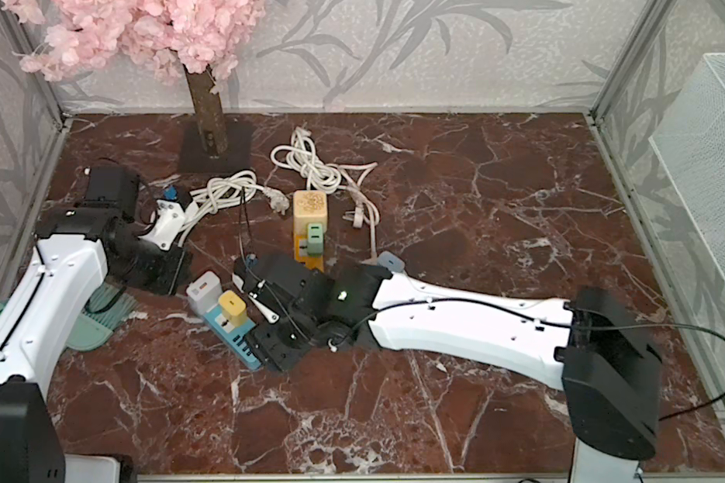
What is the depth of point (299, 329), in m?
0.616
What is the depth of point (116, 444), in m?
0.817
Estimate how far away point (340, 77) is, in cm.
121.1
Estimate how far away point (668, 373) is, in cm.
87.5
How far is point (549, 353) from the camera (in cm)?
46.5
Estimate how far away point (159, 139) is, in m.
1.186
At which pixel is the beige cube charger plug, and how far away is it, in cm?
(310, 205), 97.1 cm
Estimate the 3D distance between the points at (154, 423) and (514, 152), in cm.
83.0
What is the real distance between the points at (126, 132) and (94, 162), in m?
0.097
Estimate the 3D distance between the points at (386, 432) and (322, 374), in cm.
12.4
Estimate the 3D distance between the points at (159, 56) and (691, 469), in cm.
98.0
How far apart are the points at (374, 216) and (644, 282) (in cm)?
46.9
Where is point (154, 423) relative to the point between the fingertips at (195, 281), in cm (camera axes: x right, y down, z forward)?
-5.8, 20.7, -0.8
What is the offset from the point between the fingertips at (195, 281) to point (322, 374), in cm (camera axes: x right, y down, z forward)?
18.9, 15.1, 3.6
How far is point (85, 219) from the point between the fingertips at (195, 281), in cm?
27.3
